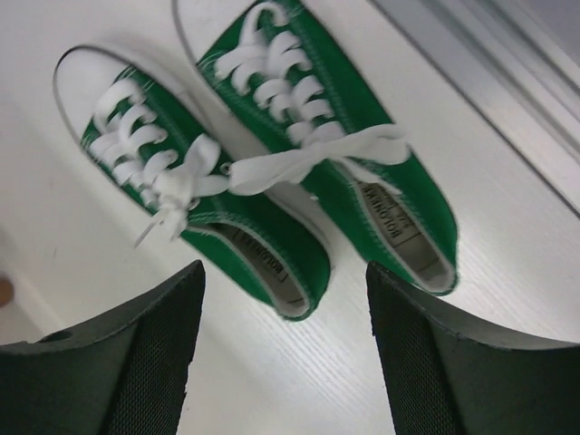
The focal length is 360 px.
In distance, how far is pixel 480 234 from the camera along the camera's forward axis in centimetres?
24.6

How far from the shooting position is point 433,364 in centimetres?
7.9

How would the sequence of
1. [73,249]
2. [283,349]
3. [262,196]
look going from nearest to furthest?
[262,196]
[283,349]
[73,249]

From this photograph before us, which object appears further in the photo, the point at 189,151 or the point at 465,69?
the point at 465,69

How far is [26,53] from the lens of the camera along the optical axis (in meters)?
0.306

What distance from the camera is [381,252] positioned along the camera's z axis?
20.5cm

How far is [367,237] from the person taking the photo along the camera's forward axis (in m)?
0.209

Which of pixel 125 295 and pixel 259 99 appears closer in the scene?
pixel 259 99

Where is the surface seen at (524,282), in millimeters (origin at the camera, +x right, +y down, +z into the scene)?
(164, 44, 244)

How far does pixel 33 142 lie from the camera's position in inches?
12.34

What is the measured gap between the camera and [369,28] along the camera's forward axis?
248 millimetres

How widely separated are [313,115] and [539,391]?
0.160 meters

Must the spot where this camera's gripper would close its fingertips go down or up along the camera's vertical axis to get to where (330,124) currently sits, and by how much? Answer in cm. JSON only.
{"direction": "up", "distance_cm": 6.9}

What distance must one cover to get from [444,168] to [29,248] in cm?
36.5

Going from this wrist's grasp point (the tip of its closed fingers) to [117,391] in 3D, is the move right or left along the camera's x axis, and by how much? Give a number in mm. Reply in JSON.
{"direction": "left", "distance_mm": 34}

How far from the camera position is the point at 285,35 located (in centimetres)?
20.9

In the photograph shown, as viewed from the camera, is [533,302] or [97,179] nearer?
[533,302]

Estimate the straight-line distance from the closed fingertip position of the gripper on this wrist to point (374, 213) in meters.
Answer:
0.083

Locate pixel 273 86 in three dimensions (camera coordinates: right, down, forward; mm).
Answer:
(-9, -75, 202)

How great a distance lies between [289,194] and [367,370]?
0.490 feet

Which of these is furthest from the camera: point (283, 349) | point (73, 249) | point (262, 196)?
point (73, 249)

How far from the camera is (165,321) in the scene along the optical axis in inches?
3.94

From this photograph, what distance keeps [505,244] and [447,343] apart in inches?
8.22

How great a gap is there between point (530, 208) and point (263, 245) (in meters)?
0.183

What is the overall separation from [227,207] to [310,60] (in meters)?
0.101

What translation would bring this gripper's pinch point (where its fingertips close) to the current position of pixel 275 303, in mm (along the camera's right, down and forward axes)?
(-6, 29, 61)

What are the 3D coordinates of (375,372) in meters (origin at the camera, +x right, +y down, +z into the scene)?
(0.068, 0.119, 0.273)
